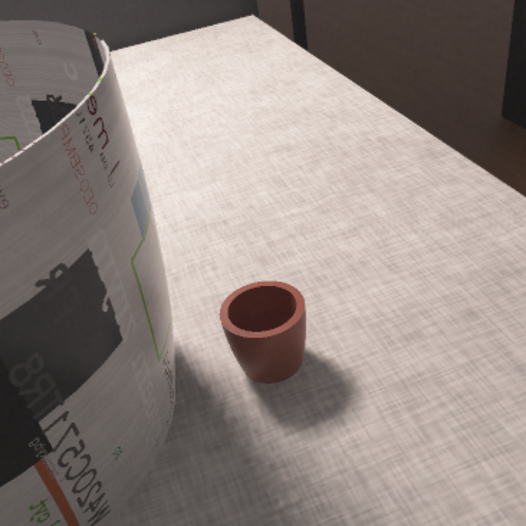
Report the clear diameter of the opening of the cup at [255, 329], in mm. About 37 mm.
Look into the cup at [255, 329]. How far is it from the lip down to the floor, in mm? About 34 mm.
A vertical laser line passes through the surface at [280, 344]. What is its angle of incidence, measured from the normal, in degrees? About 87 deg.
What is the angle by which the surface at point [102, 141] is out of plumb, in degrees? About 0 deg.
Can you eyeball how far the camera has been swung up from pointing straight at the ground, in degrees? About 54 deg.
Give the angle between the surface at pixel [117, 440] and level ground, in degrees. About 81 deg.
